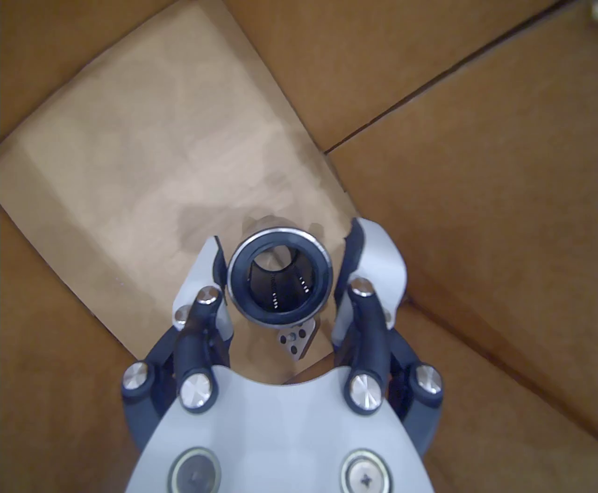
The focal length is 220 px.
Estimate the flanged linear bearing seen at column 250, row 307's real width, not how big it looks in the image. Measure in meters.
about 0.049 m
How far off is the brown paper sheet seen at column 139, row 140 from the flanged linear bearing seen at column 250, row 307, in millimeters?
about 136 mm
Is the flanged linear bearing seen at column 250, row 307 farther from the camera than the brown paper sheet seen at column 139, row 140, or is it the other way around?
the brown paper sheet
